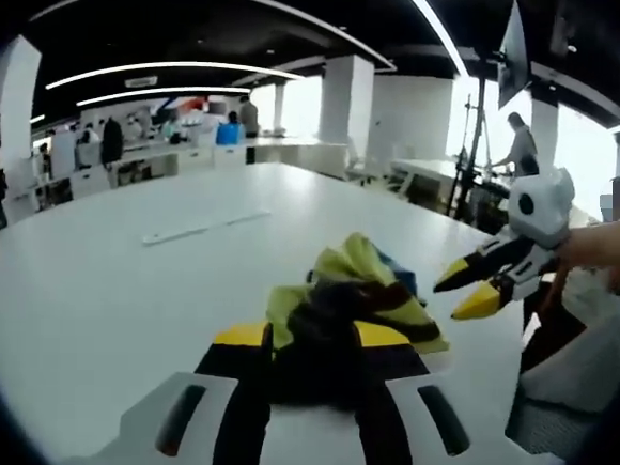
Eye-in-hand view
Judge whether the thin white strip at column 205, row 226 lies more than 20 centimetres away from the camera. (yes/no)
Answer: Yes.
Can you tell how far the tripod at column 471, row 156 is from the camera?
Answer: Approx. 70.7 centimetres.
How far back from the lens is point column 265, row 50?
Answer: Approx. 342.7 centimetres.
Quick one: point column 331, row 84 nearer the lens than point column 227, row 308? (yes/no)
Answer: No.
Depth of the white table at column 118, row 287 from the viewer?
Answer: Approx. 24.1 centimetres.
between point column 475, row 288 and point column 216, row 75 which is further from camera
Answer: Point column 216, row 75.
